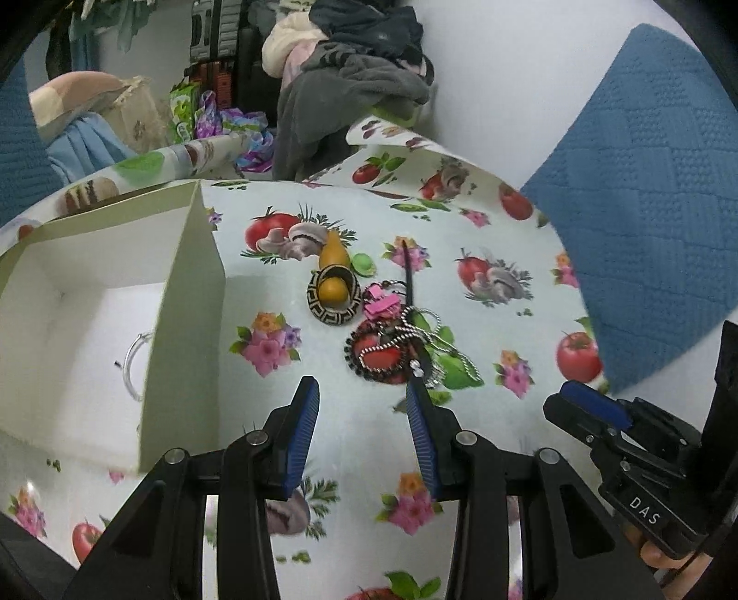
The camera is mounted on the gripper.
[request] Estimate the depth separation of the surface at (319, 527) relative to the surface at (179, 241). Measure in metres.
[reply] 0.031 metres
[request] Estimate the depth separation of the surface at (234, 100) relative to the surface at (162, 465). Measure in metres.
[reply] 1.013 metres
[request] Estimate the depth separation of the surface at (518, 112) relative to the surface at (438, 285). Measure in metres.
[reply] 0.130 metres
[request] Estimate the camera's range to the surface at (574, 206). Measure in metres.
[reply] 0.302 metres
